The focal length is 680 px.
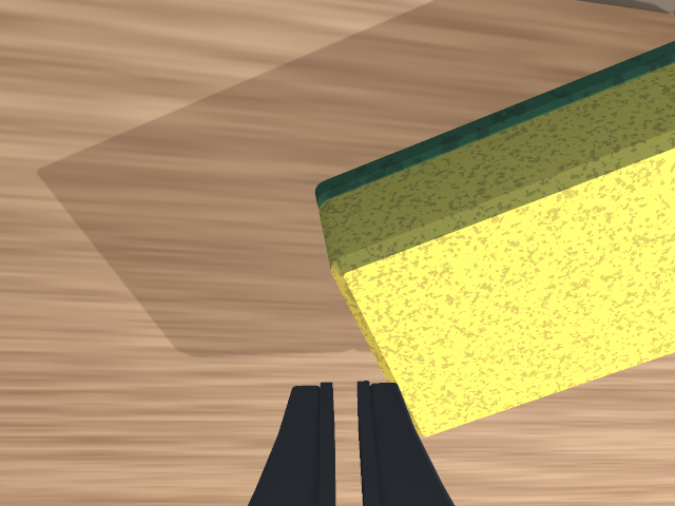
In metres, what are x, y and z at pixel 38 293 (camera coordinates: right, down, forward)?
(-0.064, 0.009, 0.145)

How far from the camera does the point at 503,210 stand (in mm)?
113

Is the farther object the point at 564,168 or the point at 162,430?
the point at 162,430

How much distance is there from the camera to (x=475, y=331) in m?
0.130

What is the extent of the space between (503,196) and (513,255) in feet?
0.039

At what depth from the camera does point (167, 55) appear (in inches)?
4.63

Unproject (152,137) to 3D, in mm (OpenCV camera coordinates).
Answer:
(-35, -22, 127)

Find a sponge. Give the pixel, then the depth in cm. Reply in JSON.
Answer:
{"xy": [567, 231], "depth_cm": 11.8}

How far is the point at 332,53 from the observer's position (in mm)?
122

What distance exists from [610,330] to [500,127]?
4.6 centimetres

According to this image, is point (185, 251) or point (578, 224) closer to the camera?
point (578, 224)

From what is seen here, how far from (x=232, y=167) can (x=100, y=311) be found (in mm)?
47

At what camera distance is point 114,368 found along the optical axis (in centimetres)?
16.2

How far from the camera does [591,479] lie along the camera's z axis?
22.1 cm

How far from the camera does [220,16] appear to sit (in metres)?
0.115

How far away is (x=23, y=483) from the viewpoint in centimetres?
18.3

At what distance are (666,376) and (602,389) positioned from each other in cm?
1.8
